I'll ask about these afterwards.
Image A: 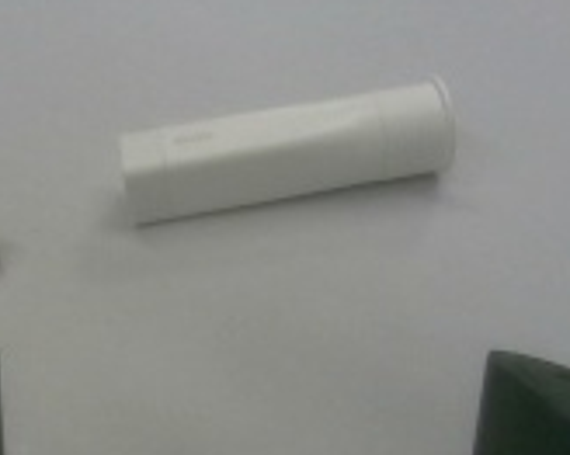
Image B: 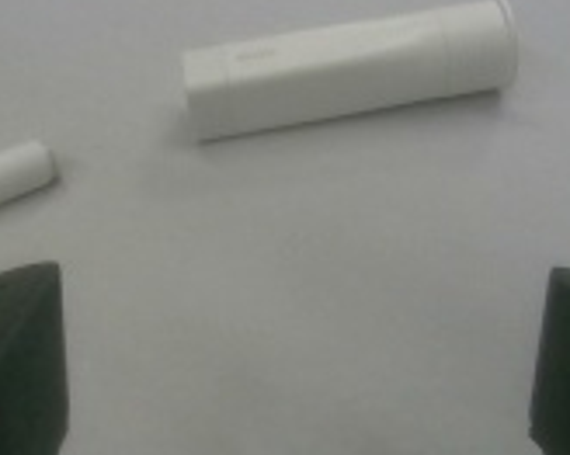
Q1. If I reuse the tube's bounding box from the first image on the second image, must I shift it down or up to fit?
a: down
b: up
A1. b

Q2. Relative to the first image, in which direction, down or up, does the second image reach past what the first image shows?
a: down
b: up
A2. a

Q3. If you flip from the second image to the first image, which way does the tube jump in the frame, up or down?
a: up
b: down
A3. b

